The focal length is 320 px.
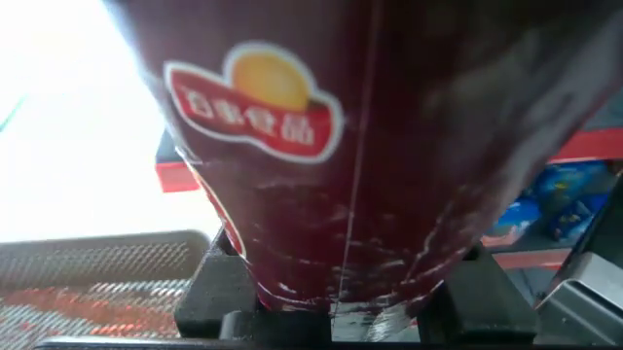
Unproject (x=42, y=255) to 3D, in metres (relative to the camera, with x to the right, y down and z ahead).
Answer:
(-0.361, 0.105, 0.421)

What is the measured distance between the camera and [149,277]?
0.43m

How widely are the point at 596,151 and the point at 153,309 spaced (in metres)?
0.65

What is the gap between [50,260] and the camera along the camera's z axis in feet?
1.39

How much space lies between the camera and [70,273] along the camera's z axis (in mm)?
431

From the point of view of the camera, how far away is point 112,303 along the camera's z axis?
1.402 ft

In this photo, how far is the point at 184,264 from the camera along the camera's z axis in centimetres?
42.4

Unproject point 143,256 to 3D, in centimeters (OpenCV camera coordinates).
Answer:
(-22.5, 10.5, 42.2)

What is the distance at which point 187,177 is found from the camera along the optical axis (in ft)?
1.37

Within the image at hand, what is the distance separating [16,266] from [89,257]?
10.5 cm

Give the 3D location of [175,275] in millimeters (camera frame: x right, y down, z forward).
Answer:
(-186, 134, 431)

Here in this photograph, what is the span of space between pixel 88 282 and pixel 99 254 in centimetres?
5.3

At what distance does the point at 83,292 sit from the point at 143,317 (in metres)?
0.10

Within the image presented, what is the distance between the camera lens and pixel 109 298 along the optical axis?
0.43 meters

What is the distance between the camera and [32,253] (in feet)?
1.38

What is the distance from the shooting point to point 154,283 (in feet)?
1.43
